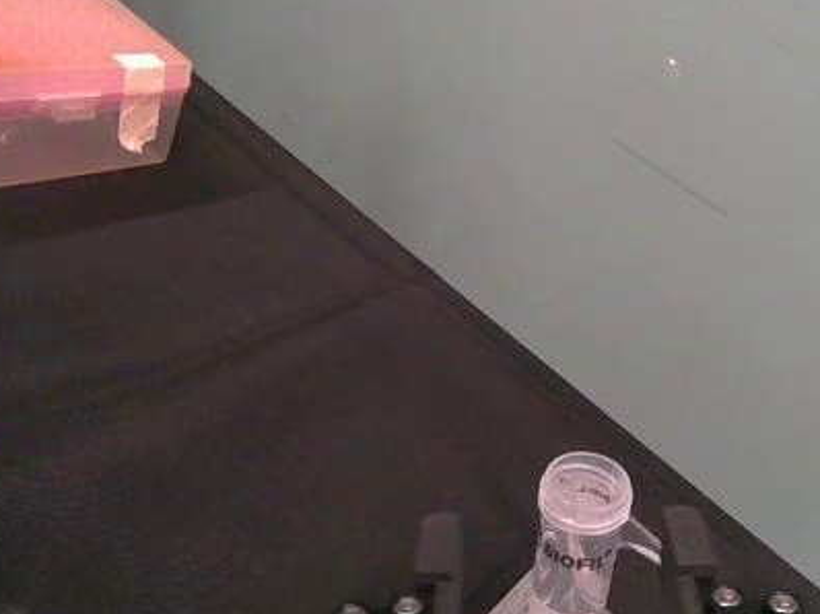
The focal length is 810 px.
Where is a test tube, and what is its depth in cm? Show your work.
Position in the image: (586, 495)
Edges: (531, 577), (607, 584)
Size in the image = √((607 − 531)² + (584 − 577)²) = 76 px
Real size ≈ 1.6 cm
Distance from the camera = focal length × real size / size in the image = 810 × 1.6 / 76 = 17.1 cm
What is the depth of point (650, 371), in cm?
78.2
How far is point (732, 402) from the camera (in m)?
0.745
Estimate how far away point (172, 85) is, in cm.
36.1
